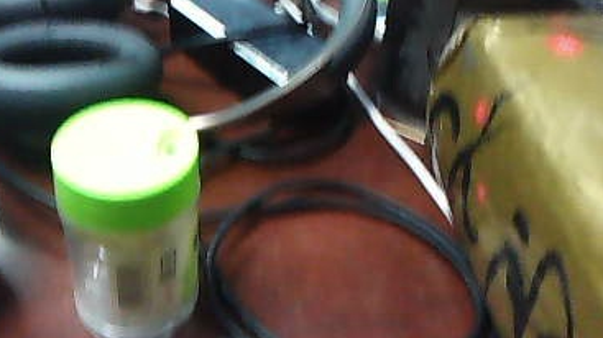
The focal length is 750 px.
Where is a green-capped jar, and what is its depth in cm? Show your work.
Location: (122, 153)
Endpoints: (63, 223), (196, 218)
Size in pixels = sqrt((196 - 63)^2 + (223 - 218)^2) = 133 px
True size: about 4.6 cm
Distance = focal length * true size / size in pixels = 750 * 4.6 / 133 = 25.9 cm
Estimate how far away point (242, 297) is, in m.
0.307
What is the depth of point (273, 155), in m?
0.375
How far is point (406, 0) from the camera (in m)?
0.376
